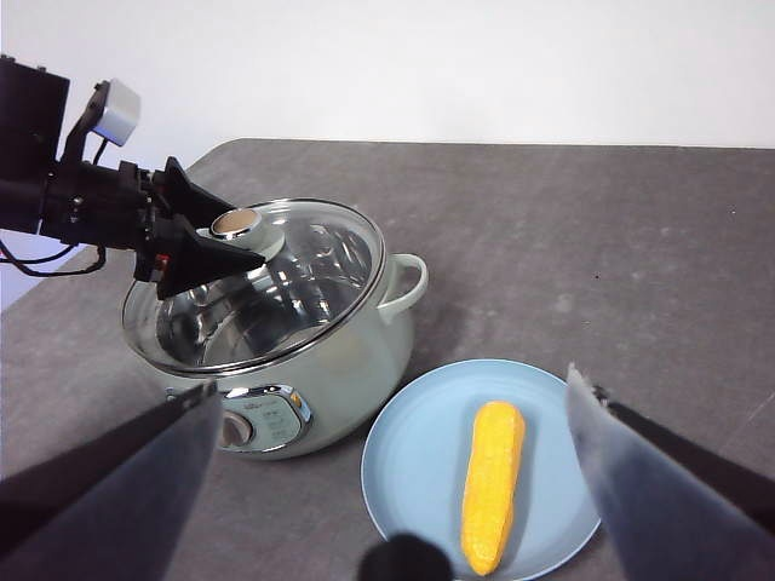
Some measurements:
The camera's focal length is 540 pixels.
Operator: side-to-side offset of the plate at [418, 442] from fingertips
Robot: right by 19 mm
Operator: I want to touch the knob. How should I move, in my own frame?
Robot: left by 124 mm, down by 181 mm, forward by 238 mm
Operator: Teleop check — nudging the hand 430 mm forward, would it still be short of the yellow corn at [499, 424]?
Robot: nope
